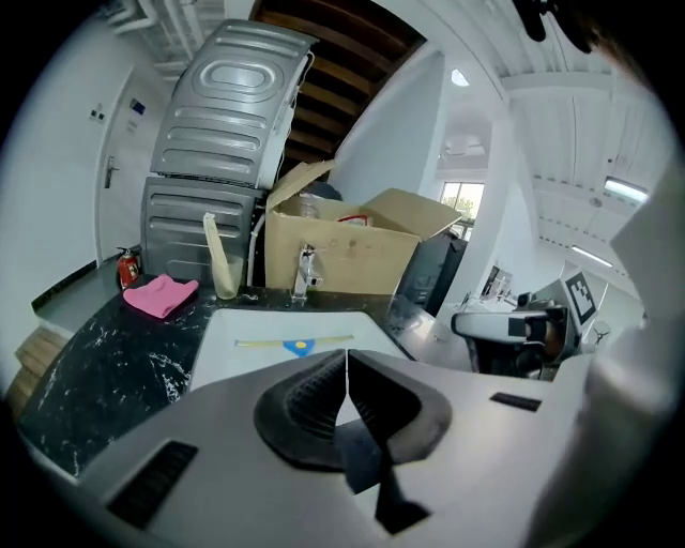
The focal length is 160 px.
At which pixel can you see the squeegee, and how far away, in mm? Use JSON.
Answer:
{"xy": [298, 346], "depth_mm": 333}

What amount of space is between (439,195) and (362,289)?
6.142 meters

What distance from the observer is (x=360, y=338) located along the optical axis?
15.78 inches

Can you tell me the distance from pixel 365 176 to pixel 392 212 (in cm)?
74.7

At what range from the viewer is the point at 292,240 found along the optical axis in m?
0.444

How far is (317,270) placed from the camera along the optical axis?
0.516 m

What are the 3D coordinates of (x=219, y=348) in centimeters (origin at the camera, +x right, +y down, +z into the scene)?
(-22.3, 13.9, 23.5)

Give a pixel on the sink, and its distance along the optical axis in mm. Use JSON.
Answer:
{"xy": [225, 344], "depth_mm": 252}

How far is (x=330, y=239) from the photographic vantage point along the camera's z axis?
1.553 ft

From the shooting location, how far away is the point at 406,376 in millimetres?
69

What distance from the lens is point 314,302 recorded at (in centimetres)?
48.7

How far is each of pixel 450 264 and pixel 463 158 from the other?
183.70 inches

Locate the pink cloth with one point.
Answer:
(161, 295)

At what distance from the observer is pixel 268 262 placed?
493 millimetres

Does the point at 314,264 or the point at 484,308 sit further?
the point at 484,308

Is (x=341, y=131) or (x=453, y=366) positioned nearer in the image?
(x=453, y=366)

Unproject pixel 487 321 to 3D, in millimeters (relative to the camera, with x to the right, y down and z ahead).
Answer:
(146, 50, 127)

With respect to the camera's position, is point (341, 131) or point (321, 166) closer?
point (321, 166)

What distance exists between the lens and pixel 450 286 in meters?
1.467

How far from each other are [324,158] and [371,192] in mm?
1207
